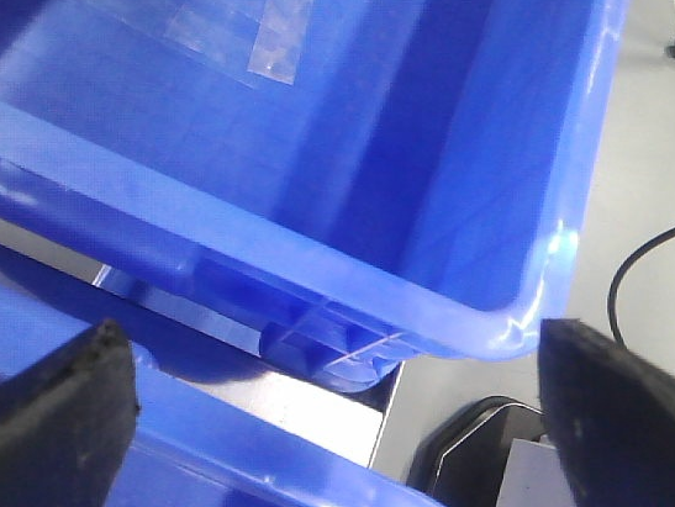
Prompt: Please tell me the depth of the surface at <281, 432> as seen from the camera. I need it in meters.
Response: Close to 0.174 meters.

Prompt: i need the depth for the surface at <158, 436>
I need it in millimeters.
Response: 169 millimeters or so.

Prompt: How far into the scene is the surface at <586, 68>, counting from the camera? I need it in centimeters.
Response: Approximately 23.0 centimeters.

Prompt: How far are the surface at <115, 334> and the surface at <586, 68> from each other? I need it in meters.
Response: I'd say 0.204 meters.

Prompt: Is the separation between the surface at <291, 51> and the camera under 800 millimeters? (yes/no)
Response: Yes

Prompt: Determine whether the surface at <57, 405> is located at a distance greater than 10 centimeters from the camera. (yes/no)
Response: No

